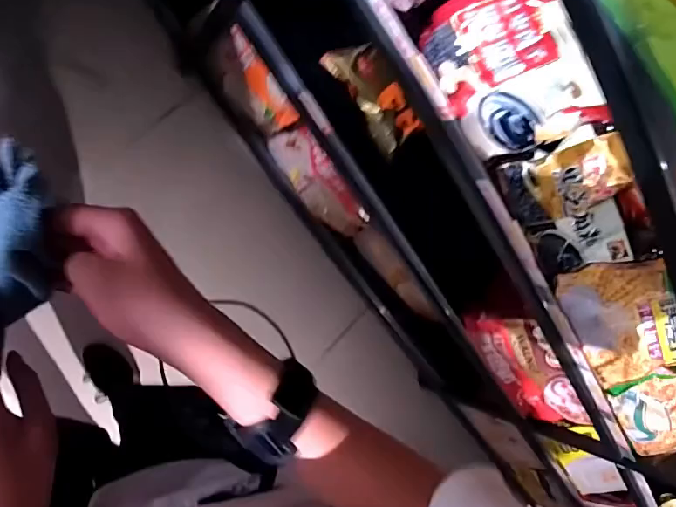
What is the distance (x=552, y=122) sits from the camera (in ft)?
2.113

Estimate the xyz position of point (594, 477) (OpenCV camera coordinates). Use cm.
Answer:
(73.4, 64.9, 133.3)

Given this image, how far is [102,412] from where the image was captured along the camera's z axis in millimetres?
1105

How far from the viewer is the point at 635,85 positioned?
1.483 feet

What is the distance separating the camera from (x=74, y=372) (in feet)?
3.834

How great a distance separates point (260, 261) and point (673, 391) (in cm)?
92.5

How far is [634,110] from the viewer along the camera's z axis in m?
0.462

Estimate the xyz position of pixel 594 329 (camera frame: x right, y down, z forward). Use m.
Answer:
(0.411, 0.116, 0.790)

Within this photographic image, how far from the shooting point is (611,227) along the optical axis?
70.0 centimetres

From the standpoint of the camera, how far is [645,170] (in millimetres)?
485

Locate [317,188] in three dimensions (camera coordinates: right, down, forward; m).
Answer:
(-0.050, -0.145, 1.214)

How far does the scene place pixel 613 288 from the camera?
0.736 m

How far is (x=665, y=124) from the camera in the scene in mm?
451
